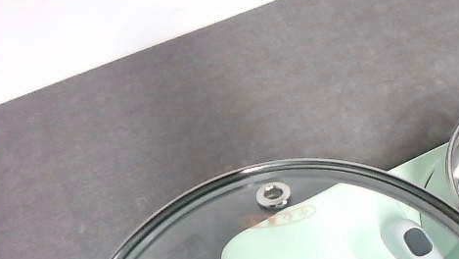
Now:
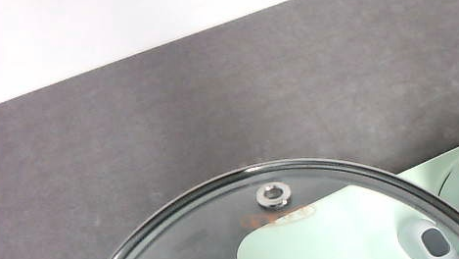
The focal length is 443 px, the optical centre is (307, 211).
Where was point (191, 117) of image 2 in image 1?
[175, 121]
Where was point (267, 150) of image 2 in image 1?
[252, 152]
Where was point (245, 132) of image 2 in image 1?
[229, 135]
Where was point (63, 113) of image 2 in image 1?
[45, 119]
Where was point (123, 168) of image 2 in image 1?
[107, 173]
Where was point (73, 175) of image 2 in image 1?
[57, 181]
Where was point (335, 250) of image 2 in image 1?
[319, 252]
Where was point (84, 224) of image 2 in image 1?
[69, 231]
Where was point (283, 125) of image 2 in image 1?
[267, 127]
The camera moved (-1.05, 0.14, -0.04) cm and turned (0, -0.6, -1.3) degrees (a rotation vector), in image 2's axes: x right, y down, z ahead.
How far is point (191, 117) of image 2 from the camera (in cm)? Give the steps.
Same point in image 1: (175, 121)
Lens distortion: small
With the camera's turn undone = (175, 121) rotated by (0, 0.6, 1.3) degrees = (182, 118)
Disparity in x = 182 - 191 = -9 px, too small to triangulate
Depth: about 53.0 cm
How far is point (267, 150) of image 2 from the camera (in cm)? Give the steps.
Same point in image 1: (252, 152)
Lens distortion: small
With the camera's turn undone = (252, 152) rotated by (0, 0.6, 1.3) degrees = (258, 151)
Disparity in x = 258 - 267 = -9 px, too small to triangulate
Depth: about 51.4 cm
